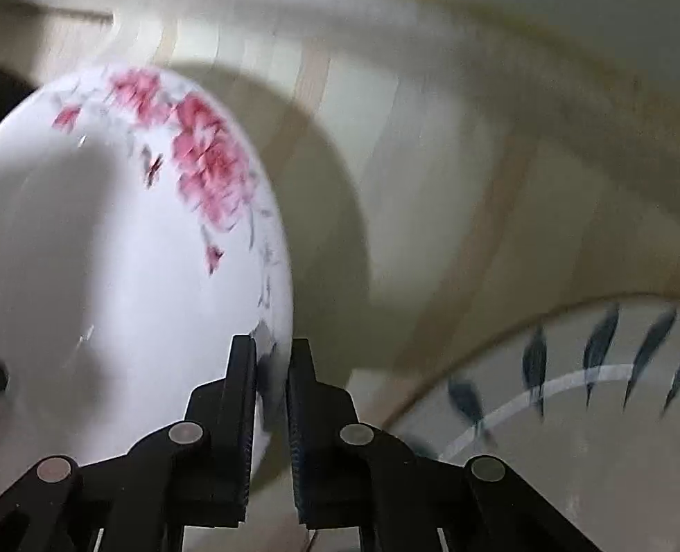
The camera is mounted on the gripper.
[request] Depth of pixel column 228, row 282 from the viewer?
[reply] About 0.127 meters.
[request] Please give distance of pixel column 568, row 463 from pixel column 588, row 427.
[reply] About 0.012 meters.
[request] How far do you reckon pixel column 2, row 116 is from pixel column 249, row 104?
[reply] About 0.171 meters.
[request] Which is more close to camera, pixel column 467, row 349 or pixel column 249, row 104?
[reply] Pixel column 467, row 349.
[request] In terms of distance to the camera, which is greater: pixel column 2, row 116 or pixel column 588, row 427?
[reply] Pixel column 2, row 116.
[request] Need depth of pixel column 211, row 331 from the camera.
[reply] About 0.129 meters.
